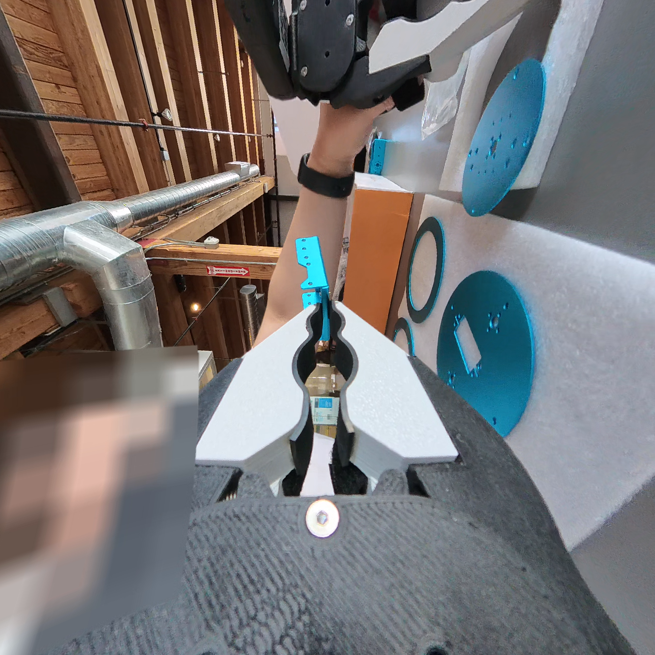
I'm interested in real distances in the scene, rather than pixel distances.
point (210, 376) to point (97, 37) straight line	3.72 m
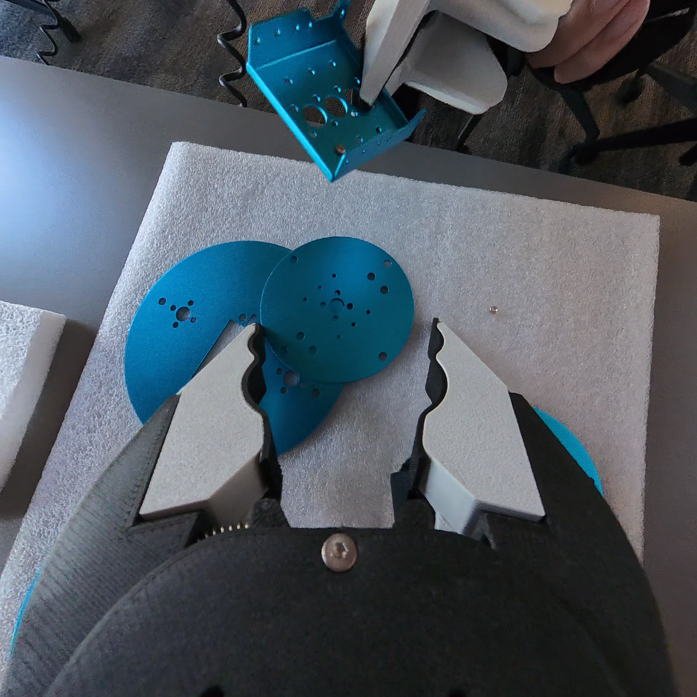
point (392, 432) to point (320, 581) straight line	0.10 m
